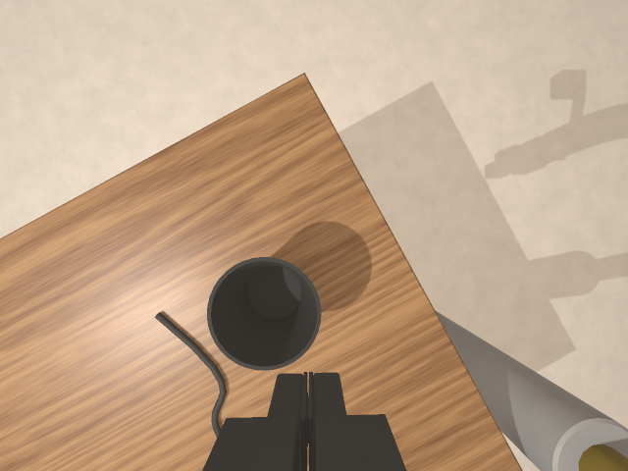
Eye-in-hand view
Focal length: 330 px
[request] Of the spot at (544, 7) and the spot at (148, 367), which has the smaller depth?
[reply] spot at (148, 367)
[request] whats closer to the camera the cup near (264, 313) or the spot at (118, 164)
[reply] cup near (264, 313)
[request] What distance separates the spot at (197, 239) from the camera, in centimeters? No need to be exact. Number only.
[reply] 32
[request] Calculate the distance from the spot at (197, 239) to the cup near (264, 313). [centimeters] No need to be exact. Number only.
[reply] 10
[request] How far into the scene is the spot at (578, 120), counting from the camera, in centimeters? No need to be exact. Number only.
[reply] 107
